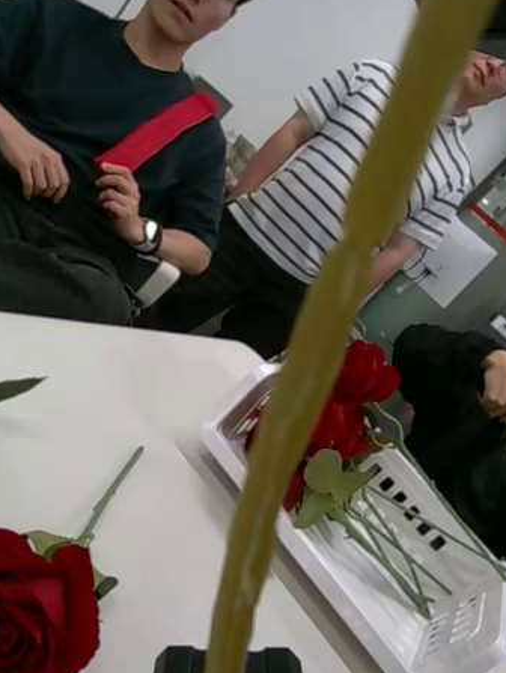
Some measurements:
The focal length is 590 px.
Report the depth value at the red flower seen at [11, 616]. It's about 27.9cm away.
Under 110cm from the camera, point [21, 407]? Yes
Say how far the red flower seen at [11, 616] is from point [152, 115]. Around 110.6cm, point to point.
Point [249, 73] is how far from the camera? Looks like 288.7cm.
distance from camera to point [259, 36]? Maybe 278.1cm.
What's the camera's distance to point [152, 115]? Its depth is about 121.3cm.
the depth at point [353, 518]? Roughly 70.7cm.
